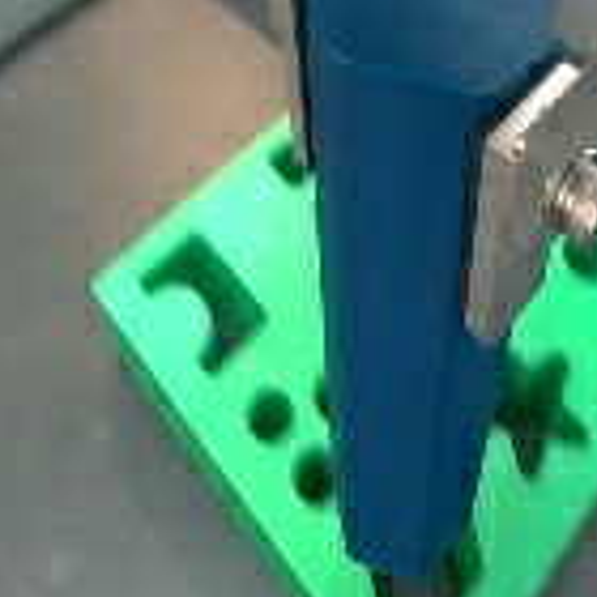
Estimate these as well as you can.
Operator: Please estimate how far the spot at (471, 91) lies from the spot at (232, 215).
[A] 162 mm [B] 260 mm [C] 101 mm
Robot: [B] 260 mm
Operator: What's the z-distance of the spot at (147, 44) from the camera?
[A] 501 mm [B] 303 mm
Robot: [A] 501 mm
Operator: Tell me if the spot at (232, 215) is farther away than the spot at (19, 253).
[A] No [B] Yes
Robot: [A] No
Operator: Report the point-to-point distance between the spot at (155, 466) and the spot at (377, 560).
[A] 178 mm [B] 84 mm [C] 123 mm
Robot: [A] 178 mm
